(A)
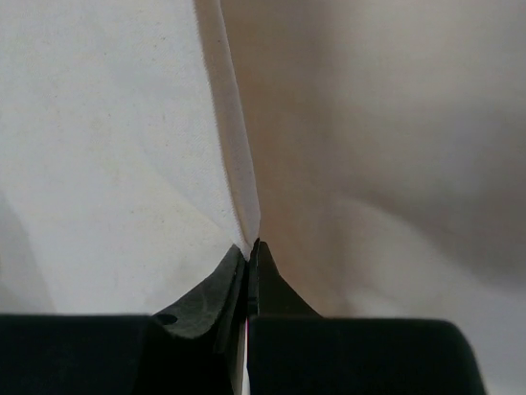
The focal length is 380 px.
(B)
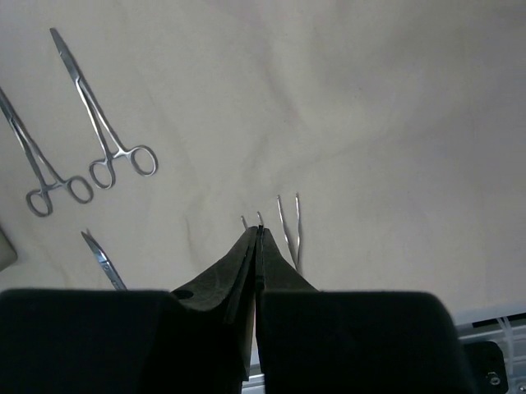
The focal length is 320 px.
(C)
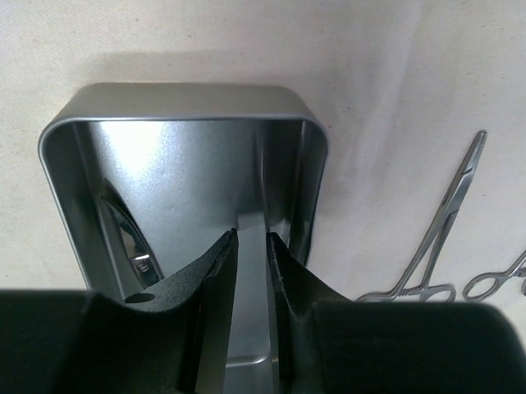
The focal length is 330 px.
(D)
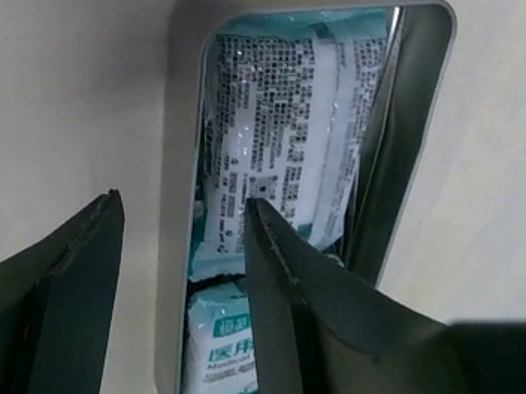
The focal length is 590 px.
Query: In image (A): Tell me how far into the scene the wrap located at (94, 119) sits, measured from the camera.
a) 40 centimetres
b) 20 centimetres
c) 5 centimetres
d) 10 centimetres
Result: b
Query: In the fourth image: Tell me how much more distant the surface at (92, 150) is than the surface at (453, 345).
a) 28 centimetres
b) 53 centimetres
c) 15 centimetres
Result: c
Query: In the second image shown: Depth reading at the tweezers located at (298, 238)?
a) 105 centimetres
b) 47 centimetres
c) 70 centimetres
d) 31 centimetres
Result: d
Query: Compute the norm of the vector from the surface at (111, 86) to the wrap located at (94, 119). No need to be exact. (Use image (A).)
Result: 2 centimetres
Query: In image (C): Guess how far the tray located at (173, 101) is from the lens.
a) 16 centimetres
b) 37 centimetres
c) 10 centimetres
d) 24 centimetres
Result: c
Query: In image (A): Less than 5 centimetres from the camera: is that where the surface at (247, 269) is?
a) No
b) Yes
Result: a
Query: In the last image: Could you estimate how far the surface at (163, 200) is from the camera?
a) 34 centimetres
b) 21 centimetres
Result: b
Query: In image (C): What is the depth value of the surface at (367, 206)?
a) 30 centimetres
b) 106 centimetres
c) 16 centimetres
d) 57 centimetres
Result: c
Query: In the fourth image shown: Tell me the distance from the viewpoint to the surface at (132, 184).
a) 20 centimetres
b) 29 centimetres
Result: a
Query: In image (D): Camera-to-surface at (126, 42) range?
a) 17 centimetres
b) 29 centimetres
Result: a
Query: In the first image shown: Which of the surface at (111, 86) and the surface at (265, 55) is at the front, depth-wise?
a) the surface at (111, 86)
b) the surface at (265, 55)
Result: b
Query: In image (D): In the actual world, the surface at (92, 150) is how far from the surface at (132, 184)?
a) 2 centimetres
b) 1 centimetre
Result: a
